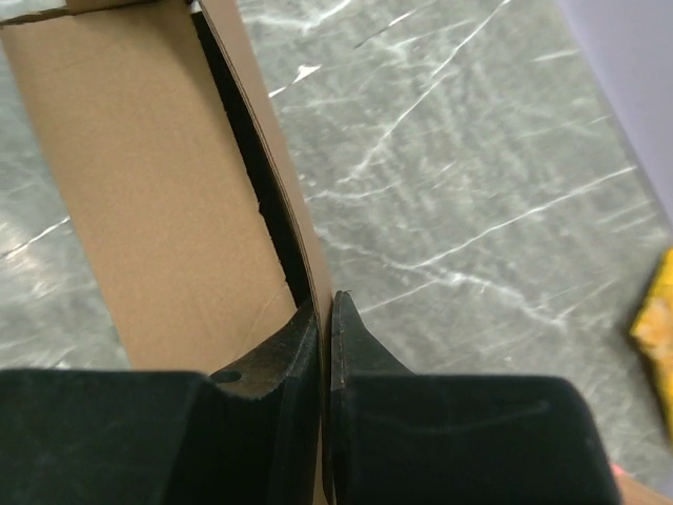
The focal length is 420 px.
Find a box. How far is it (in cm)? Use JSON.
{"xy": [148, 105], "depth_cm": 13.4}
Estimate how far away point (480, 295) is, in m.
0.41
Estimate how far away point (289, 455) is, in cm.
6.0
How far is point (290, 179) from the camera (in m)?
0.14
